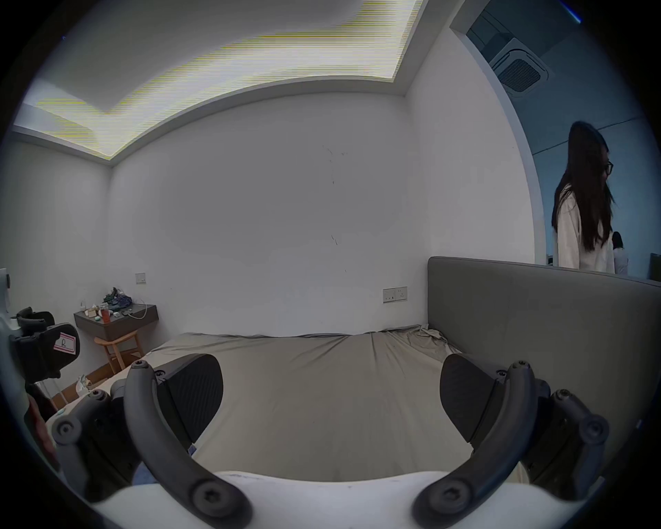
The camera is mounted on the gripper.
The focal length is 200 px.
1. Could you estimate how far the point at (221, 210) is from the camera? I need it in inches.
48.7 in
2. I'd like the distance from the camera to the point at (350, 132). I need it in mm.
1212 mm
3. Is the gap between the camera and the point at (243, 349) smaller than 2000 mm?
Yep
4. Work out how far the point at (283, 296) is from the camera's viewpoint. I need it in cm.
129.3 cm
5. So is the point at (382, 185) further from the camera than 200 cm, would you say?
Nope
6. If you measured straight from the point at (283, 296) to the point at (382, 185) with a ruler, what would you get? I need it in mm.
1018 mm
